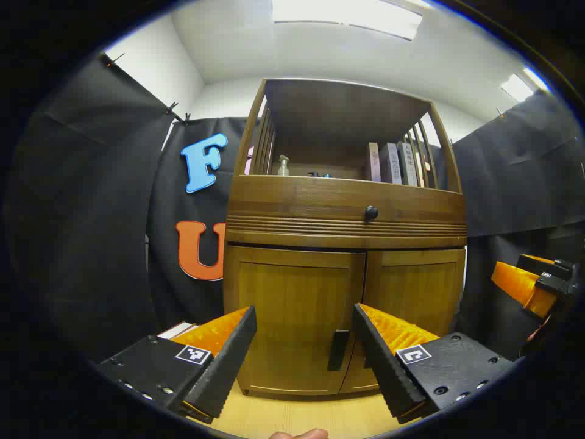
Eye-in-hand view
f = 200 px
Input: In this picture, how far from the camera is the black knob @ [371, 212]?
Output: around 32.4 cm
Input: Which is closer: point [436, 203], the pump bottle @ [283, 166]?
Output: point [436, 203]
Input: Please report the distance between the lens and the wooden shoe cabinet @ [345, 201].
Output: around 34.0 cm
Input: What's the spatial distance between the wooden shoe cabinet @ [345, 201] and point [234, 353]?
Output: around 31.3 cm
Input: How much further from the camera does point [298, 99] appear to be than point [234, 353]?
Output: around 45.0 cm
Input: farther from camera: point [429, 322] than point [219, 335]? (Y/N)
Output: Y
